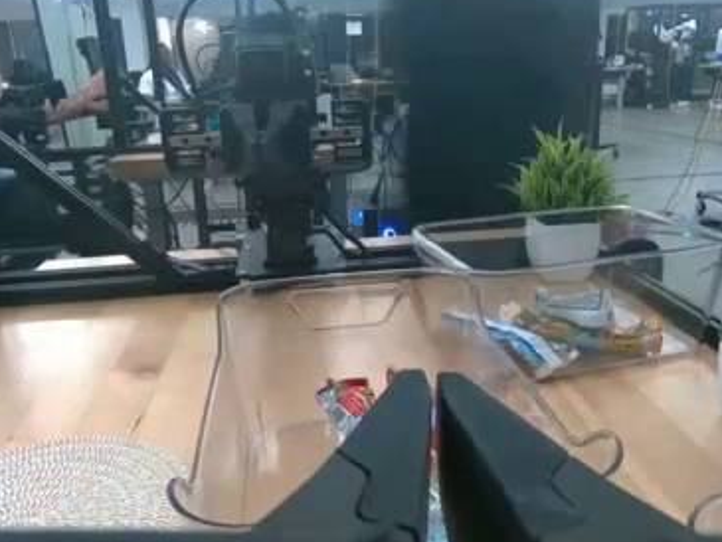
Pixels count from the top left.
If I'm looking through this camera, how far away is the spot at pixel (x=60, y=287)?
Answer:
739 millimetres.
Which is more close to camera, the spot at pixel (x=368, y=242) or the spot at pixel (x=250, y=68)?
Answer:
The spot at pixel (x=250, y=68).
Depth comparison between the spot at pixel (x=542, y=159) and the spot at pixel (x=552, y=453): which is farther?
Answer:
The spot at pixel (x=542, y=159).
